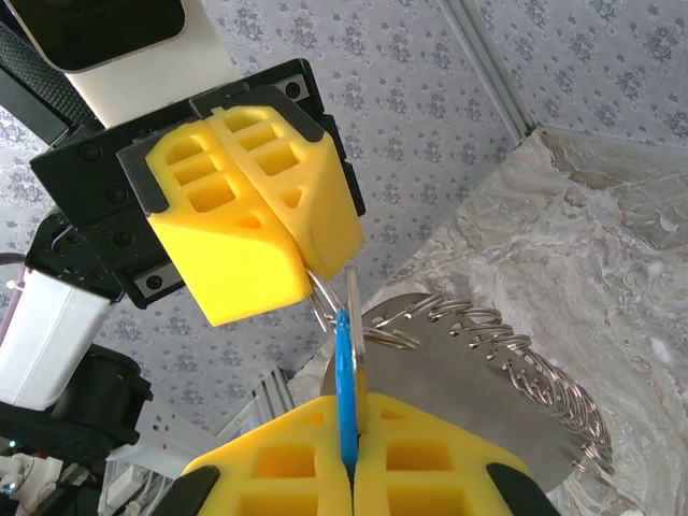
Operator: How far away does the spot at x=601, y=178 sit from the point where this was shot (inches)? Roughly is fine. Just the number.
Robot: 26
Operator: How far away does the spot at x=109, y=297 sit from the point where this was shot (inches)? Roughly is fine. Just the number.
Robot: 11
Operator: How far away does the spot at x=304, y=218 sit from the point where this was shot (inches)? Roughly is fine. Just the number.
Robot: 4
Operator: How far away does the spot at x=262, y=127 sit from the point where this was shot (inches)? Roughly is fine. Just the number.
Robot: 5
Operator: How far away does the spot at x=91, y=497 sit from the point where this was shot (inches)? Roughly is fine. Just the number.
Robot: 47
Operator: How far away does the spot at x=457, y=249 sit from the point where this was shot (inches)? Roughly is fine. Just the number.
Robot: 30
